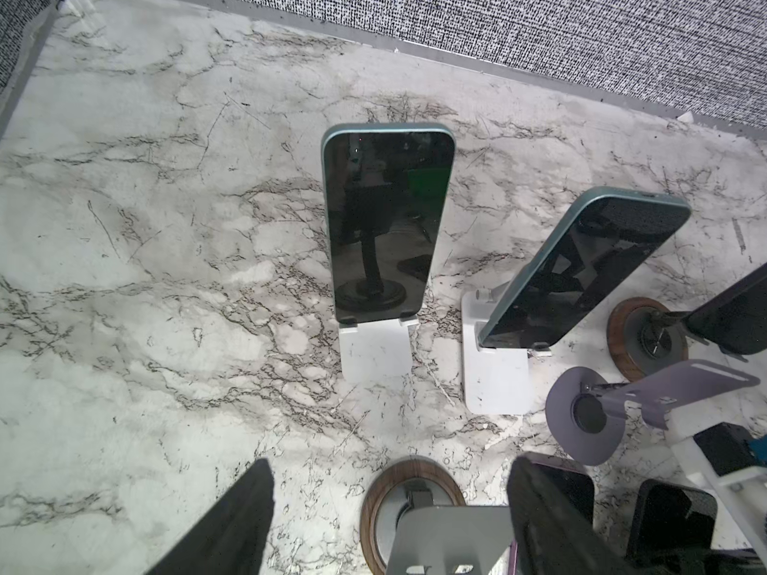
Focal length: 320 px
What's the left-right separation from the fingertips to the phone at 616,225? (Unit: inches)
Something like 5.0 inches right.
How far should I advance the hand so its fingertips are level with the grey stand at 587,416? (Unit: inches)
Still 6.6 inches.
how far forward along the approach axis is the phone at 616,225 relative to the finger tips
(Unit: inches)
About 4.4 inches along the axis.
Estimate how much forward motion is left before the fingertips draw level with the white stand at 374,343. (Unit: inches)
Looks like 7.2 inches.
Measure the sideways offset of the white stand at 374,343 from the jaws. (Unit: inches)
Approximately 0.4 inches left.
How far do the fingertips need to slide left or right to match up with the grey stand at 587,416? (Unit: inches)
Best guess: 7.7 inches right.
in the cam frame, jaws up or down toward the phone at 616,225
It's up.
